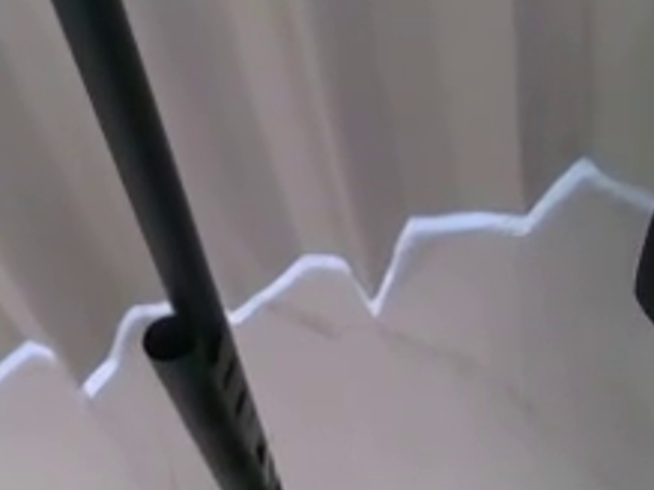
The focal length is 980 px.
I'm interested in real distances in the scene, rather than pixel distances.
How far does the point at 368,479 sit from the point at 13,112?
0.60 metres

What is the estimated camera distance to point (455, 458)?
1.17 metres

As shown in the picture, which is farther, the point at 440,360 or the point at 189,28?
the point at 440,360

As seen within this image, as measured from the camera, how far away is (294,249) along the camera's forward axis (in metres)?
1.35

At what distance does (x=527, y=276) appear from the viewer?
132.2cm

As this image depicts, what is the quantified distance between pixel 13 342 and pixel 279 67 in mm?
561

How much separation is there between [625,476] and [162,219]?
0.97 metres

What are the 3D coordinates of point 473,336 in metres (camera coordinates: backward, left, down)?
(-1.278, -0.183, 0.118)

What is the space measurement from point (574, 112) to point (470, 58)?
0.20 m

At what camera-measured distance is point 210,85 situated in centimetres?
110.5

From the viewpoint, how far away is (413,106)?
1.22m

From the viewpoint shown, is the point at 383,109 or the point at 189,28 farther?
the point at 383,109

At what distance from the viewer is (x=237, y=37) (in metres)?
1.07

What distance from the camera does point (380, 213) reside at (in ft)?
4.28

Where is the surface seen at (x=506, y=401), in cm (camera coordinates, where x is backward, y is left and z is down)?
(-121.4, -21.3, 19.2)

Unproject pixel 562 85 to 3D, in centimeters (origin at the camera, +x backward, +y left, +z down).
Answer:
(-125.6, -28.9, -19.8)

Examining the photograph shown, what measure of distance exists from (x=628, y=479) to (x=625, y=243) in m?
0.33

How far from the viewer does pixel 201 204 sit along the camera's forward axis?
1.23 meters

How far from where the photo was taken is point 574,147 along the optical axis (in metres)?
1.35

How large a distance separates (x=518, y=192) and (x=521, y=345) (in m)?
0.22
